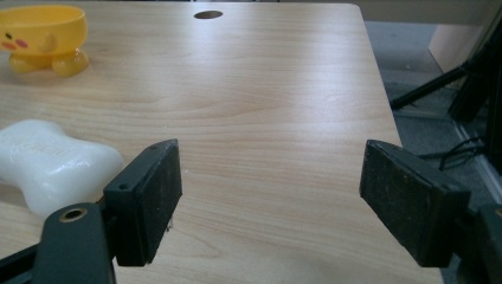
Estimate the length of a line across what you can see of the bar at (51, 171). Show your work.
True size ≈ 5.0 cm
Opposite edges: (35, 213), (67, 134)
Size in the image = sqrt((67 - 35)^2 + (213 - 134)^2) = 85 px
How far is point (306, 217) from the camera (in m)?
0.139
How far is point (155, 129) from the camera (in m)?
0.203
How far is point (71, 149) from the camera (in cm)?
14.8
